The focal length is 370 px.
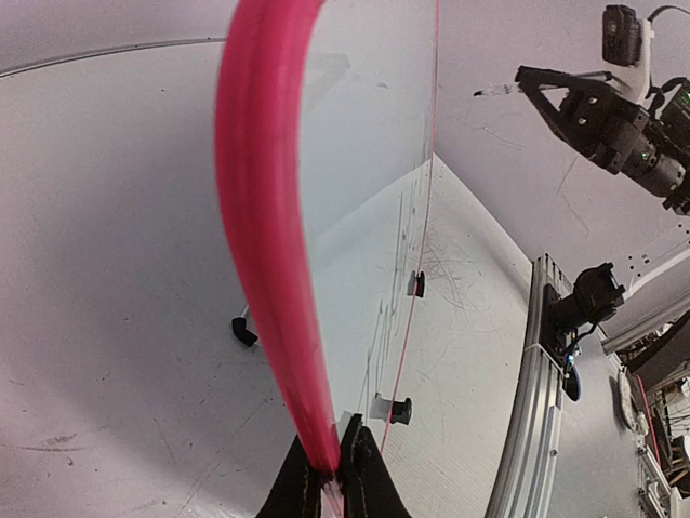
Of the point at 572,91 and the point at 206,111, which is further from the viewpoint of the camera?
the point at 206,111

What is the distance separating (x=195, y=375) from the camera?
243 mm

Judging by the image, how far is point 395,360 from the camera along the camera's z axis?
36.0 centimetres

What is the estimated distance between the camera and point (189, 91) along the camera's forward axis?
0.406 metres

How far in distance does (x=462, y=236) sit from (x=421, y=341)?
10.30 inches

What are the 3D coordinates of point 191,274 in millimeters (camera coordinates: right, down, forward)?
(-126, 13, 286)

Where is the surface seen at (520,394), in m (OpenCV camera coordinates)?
(0.245, 0.188, 0.451)

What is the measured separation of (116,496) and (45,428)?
0.061m

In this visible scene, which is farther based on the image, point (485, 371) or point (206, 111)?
point (485, 371)

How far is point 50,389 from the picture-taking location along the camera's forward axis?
17.4 centimetres

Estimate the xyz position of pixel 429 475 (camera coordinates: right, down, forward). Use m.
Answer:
(0.082, 0.205, 0.303)

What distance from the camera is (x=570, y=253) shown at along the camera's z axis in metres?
0.715

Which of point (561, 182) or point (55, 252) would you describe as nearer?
point (55, 252)

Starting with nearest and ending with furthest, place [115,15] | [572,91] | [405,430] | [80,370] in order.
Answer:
[80,370] < [572,91] < [405,430] < [115,15]

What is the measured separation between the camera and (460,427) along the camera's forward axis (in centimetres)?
35.9

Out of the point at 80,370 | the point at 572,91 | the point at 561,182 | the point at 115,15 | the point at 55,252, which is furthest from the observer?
the point at 561,182

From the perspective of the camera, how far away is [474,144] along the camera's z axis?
716 mm

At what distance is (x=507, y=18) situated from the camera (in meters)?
0.562

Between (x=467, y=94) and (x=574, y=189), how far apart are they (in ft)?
0.972

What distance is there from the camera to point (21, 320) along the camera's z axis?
0.182 meters

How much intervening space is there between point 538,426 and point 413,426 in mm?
227

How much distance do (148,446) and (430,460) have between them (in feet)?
0.829

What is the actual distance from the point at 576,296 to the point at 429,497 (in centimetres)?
45.7
